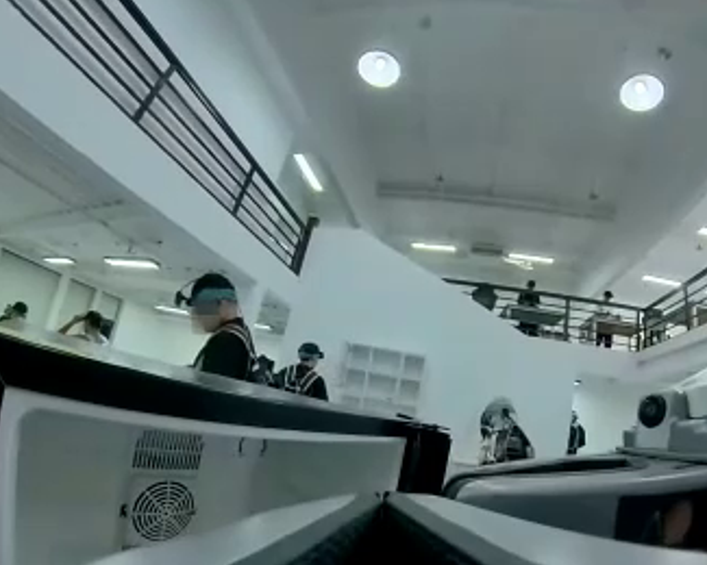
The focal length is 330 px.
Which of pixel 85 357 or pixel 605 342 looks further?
pixel 605 342

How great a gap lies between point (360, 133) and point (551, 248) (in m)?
4.180

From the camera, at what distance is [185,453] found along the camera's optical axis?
0.357m

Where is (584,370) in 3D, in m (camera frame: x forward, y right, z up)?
(4.360, 3.657, -1.317)

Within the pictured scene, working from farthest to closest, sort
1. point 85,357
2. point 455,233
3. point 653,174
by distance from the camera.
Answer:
point 455,233 → point 653,174 → point 85,357

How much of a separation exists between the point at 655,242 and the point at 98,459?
7239mm

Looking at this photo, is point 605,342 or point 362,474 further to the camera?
point 605,342

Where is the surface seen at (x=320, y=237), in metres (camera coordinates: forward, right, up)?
(4.839, -0.479, 0.658)

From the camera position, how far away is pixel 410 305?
13.593ft

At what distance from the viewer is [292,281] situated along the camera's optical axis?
14.803 feet

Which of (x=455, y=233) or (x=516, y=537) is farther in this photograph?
(x=455, y=233)

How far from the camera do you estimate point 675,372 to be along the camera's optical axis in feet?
11.169

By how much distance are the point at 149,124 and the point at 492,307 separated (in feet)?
17.542

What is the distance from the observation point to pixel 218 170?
3.355m

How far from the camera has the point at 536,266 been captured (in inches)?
236.97

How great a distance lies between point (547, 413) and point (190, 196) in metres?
4.504

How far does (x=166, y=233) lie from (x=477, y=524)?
3599 mm

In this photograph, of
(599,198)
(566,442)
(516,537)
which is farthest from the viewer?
(599,198)

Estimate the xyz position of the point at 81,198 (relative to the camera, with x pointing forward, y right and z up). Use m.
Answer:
(2.842, -2.739, 0.920)

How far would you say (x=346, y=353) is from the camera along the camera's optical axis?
155.74 inches

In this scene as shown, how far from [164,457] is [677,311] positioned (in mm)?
6163

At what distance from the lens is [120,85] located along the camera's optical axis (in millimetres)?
2202

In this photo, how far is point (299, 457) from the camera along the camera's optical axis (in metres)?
0.435
